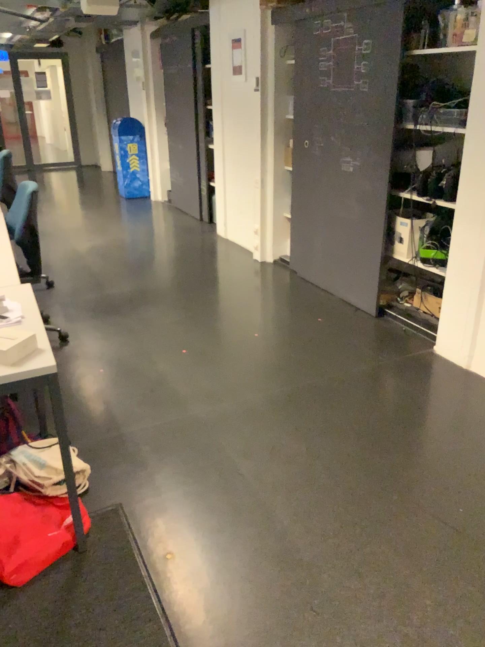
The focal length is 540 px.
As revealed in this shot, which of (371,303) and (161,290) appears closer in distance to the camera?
(371,303)

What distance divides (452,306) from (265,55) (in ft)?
8.52

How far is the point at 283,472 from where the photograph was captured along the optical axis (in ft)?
7.30

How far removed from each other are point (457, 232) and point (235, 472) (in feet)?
5.80

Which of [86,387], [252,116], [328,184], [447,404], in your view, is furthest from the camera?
[252,116]

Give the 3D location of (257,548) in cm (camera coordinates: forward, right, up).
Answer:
(185, 6, -80)

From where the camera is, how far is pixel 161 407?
270cm

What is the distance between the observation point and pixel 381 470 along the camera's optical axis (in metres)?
2.22

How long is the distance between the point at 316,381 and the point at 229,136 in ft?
9.54

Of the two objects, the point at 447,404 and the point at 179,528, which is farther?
the point at 447,404

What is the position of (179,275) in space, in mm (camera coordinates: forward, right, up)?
(4566, -524, 346)

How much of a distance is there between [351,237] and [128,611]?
9.14 ft

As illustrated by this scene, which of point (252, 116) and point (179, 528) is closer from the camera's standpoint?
point (179, 528)

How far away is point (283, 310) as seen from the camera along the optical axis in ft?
12.6

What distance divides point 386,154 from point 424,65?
28.1 inches

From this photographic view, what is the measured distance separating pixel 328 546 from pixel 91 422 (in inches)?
50.4

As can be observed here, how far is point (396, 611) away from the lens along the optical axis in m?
1.63

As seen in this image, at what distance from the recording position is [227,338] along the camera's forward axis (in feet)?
11.2

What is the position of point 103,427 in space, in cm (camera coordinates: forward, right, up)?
(254, -65, -52)

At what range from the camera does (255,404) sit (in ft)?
8.91

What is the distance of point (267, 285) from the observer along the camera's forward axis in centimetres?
432

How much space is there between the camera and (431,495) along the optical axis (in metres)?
2.07

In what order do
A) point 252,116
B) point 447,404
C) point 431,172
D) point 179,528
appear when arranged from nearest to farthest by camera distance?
point 179,528
point 447,404
point 431,172
point 252,116
